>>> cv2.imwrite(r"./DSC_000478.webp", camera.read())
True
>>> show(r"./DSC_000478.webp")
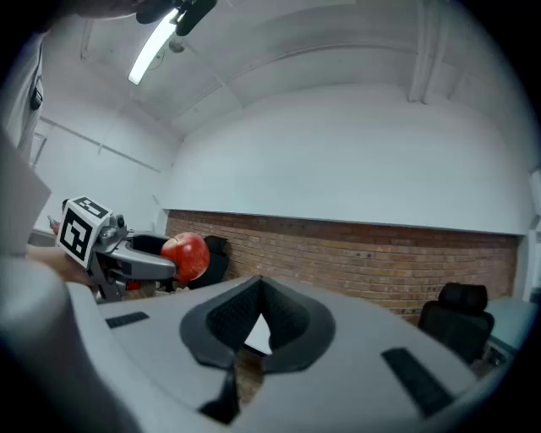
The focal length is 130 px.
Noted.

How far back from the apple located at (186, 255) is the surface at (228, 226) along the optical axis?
Roughly 46.8 inches
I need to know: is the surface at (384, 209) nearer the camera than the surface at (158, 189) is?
Yes
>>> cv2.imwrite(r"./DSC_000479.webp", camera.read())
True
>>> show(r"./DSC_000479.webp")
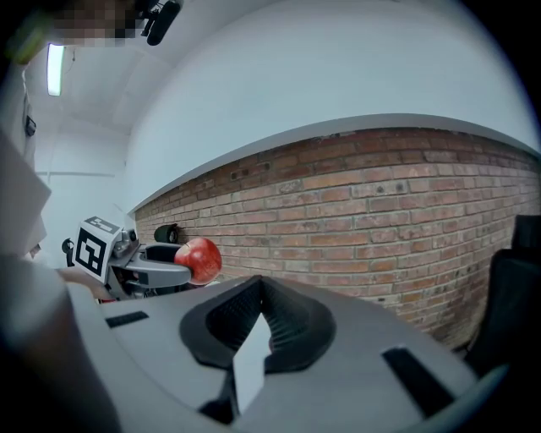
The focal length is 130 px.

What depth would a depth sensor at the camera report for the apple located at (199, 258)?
Roughly 7.3 inches
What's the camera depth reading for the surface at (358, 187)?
Roughly 16.3 inches
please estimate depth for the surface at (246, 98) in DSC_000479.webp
Roughly 16.7 inches
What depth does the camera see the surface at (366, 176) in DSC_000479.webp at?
Roughly 15.7 inches
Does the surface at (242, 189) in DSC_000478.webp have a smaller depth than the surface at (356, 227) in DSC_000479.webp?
No
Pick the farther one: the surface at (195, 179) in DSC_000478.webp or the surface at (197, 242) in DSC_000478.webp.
The surface at (195, 179) in DSC_000478.webp
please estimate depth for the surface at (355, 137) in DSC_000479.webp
Roughly 15.6 inches
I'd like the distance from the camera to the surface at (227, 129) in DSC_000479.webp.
Roughly 18.4 inches
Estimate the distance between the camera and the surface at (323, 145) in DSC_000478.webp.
Roughly 37.2 inches
